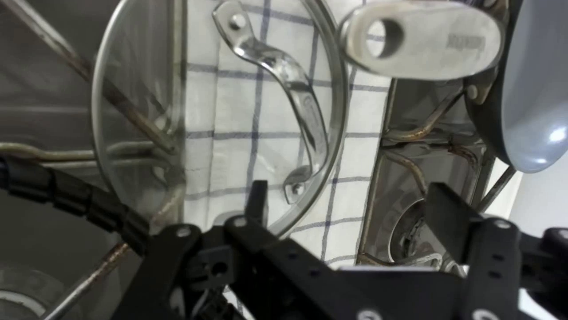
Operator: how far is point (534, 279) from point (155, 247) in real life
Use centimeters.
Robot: Around 12.8 centimeters.
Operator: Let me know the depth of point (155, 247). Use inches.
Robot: Around 4.0 inches.
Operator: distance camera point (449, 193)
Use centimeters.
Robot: Around 14.3 centimeters.
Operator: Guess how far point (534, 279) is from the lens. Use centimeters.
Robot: Around 11.3 centimeters.
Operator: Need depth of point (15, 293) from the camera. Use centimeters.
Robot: Around 18.4 centimeters.
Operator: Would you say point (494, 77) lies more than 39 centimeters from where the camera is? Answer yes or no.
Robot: No.
